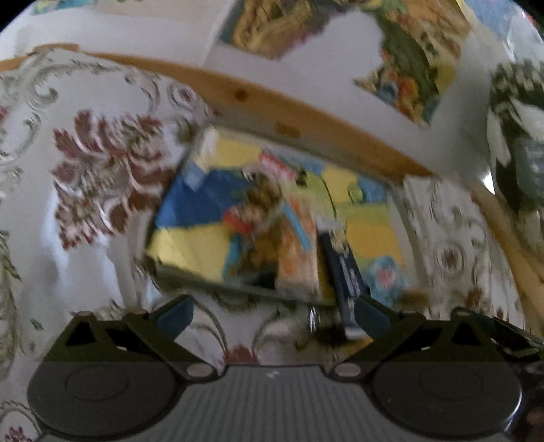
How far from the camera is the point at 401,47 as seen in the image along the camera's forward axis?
393 mm

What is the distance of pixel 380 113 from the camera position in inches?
19.50

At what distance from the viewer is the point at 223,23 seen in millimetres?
346

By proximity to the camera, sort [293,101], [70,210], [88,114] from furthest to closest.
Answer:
1. [293,101]
2. [88,114]
3. [70,210]

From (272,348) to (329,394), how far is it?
0.186 meters

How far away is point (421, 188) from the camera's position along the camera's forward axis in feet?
1.446

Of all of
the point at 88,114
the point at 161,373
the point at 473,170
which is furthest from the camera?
the point at 473,170

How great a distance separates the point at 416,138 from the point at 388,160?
0.151m

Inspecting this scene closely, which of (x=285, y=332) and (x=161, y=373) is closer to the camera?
(x=161, y=373)

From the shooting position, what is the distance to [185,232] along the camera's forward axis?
0.237m

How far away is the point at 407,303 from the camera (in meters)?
0.299

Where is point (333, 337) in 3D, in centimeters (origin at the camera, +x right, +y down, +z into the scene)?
(6.5, 11.2, 25.9)

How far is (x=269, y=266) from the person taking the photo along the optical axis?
0.235 meters

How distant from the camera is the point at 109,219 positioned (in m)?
0.205

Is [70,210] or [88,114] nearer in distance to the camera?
[70,210]

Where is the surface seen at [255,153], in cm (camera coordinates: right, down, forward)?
(-2.9, -12.5, 37.0)

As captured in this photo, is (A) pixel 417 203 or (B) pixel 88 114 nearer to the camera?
(B) pixel 88 114

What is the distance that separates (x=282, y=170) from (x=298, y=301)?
0.605 feet

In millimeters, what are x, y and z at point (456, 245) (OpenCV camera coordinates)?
(325, 18, 365)

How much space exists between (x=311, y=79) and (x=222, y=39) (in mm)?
200

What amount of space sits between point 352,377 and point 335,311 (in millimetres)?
229

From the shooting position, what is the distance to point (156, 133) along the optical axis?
0.262 meters

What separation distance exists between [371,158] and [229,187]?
0.330 metres
